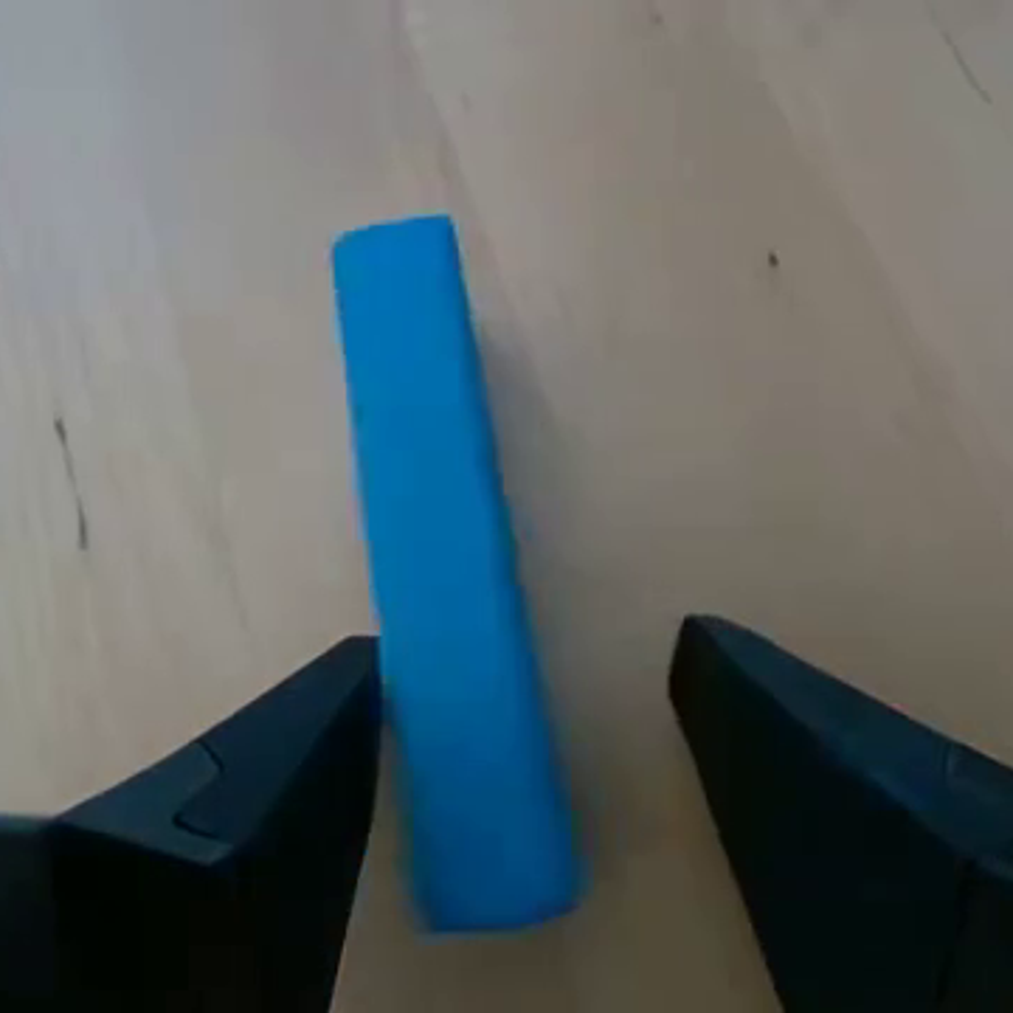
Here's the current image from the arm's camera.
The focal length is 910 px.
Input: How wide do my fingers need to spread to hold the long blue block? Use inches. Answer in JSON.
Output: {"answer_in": 0.6}
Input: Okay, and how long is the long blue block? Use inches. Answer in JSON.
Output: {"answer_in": 2.9}
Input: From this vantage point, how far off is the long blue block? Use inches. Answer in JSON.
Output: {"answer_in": 3.3}
